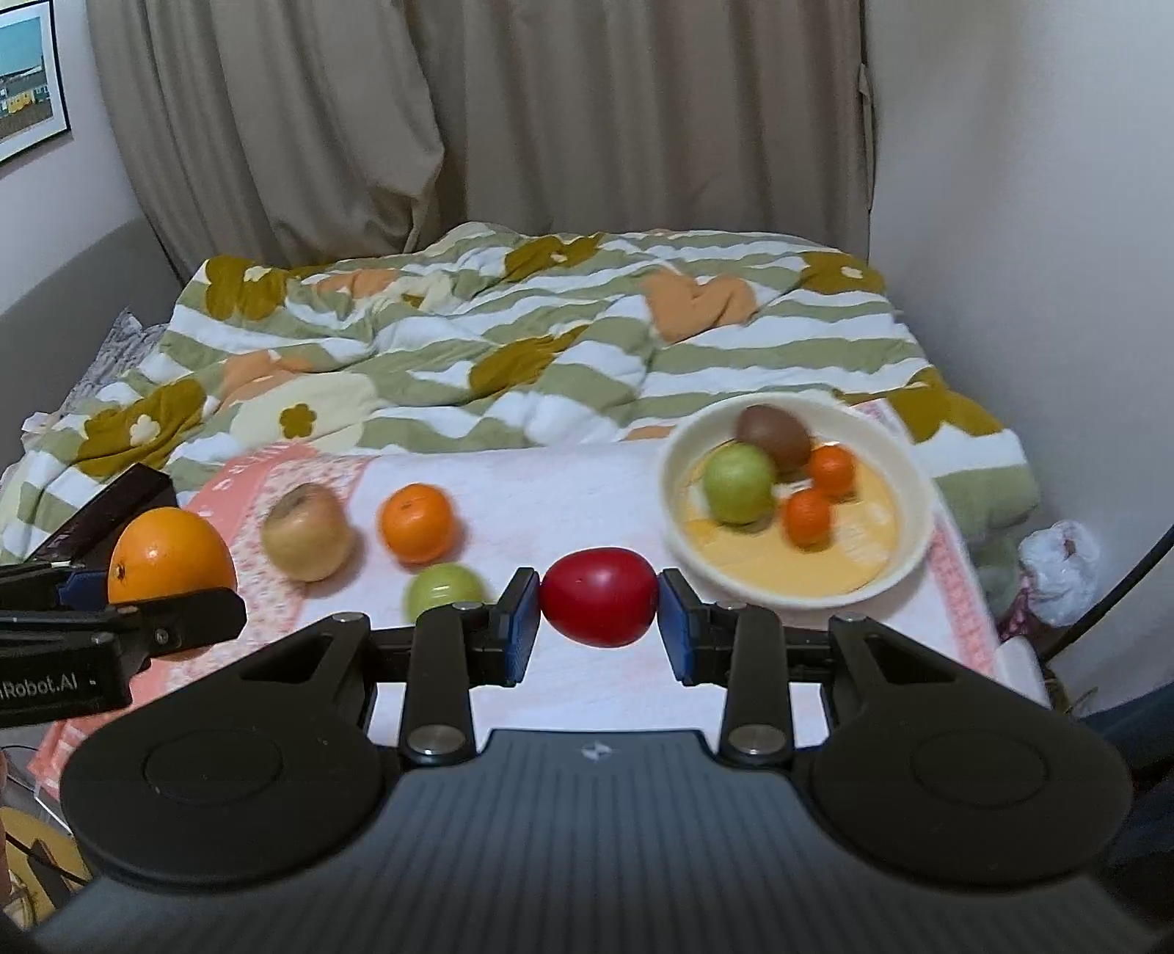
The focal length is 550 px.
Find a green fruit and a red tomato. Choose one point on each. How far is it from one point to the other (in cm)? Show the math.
Green fruit: at (739, 475), depth ≈ 34.5 cm
Red tomato: at (596, 597), depth ≈ 12.9 cm
Offset across the image ≈ 9.6 cm
Depth offset = 34.5 − 12.9 = 21.6 cm
Straight-line distance = √(offset across the image² + depth offset²) = √(9.6² + 21.6²) = 23.6 cm
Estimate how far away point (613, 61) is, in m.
1.108
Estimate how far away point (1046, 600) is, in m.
0.553
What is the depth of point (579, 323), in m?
0.951
